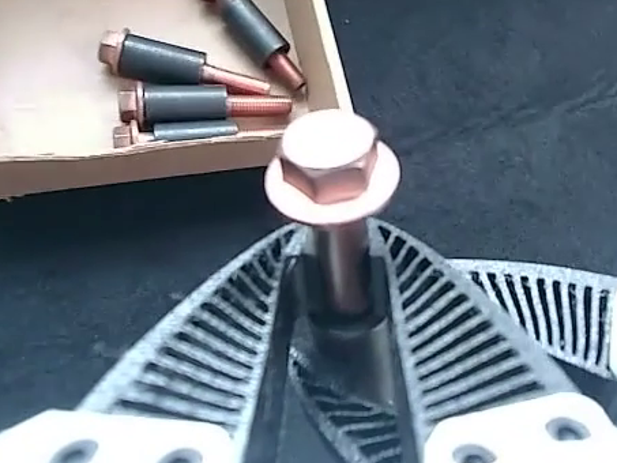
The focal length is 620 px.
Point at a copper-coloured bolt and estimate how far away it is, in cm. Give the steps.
Pixel: (247, 21)
Edge pixels: (239, 39), (266, 18)
Span in pixels = √((266 - 239)² + (39 - 18)²) = 34 px
Real span ≈ 1.5 cm
Distance = focal length × real span / span in pixels = 620 × 1.5 / 34 = 27.4 cm
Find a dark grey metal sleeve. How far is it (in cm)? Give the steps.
Pixel: (168, 102)
Edge pixels: (145, 104), (226, 104)
Span in pixels = 226 - 145 = 81 px
Real span ≈ 3.1 cm
Distance = focal length × real span / span in pixels = 620 × 3.1 / 81 = 23.7 cm
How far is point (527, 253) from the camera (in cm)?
29.8
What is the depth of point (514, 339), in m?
0.091
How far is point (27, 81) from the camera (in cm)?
25.3
